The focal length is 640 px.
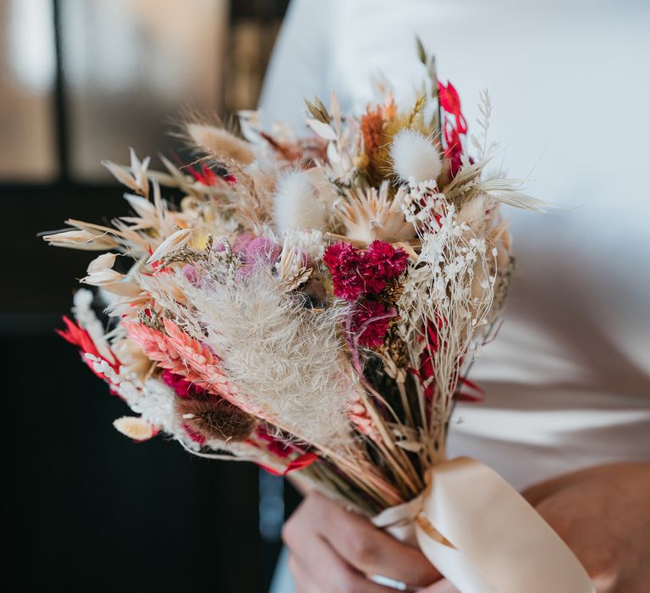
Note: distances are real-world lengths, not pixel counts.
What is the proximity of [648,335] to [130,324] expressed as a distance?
451 millimetres

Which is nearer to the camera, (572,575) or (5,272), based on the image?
(572,575)

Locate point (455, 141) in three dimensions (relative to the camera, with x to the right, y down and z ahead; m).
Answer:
(0.09, -0.10, 0.42)

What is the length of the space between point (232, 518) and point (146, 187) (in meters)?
1.24

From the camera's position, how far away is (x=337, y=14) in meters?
0.79

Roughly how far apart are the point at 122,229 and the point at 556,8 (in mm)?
473

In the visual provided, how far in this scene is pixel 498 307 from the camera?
1.59 feet

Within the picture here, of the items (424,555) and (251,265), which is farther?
(424,555)

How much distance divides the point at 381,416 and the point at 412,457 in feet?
0.24

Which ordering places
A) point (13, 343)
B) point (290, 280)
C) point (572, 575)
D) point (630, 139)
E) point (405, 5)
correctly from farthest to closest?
point (13, 343) > point (405, 5) > point (630, 139) > point (572, 575) > point (290, 280)

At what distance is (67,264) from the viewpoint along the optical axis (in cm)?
133

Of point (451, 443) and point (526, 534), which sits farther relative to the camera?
point (451, 443)

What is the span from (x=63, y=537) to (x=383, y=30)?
1.14 meters

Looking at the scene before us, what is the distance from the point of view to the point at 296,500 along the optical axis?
1.66 meters

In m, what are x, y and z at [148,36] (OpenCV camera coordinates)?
(-0.39, -0.57, 1.41)

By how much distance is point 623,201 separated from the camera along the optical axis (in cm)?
56

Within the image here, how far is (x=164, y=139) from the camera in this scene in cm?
145

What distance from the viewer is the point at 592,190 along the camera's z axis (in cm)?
58

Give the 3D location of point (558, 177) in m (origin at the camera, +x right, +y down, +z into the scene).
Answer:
(0.22, -0.11, 0.60)

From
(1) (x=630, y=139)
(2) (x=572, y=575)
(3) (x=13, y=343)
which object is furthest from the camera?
(3) (x=13, y=343)

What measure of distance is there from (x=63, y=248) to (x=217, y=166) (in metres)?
0.95

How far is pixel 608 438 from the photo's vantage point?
0.65 meters

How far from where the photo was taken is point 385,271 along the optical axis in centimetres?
37
